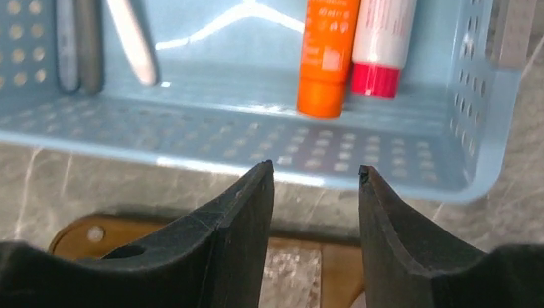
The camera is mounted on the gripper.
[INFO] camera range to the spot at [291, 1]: 266 millimeters
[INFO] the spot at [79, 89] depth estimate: 322 millimeters
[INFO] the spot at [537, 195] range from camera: 267 millimeters
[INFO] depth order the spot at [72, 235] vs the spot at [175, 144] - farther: the spot at [72, 235]
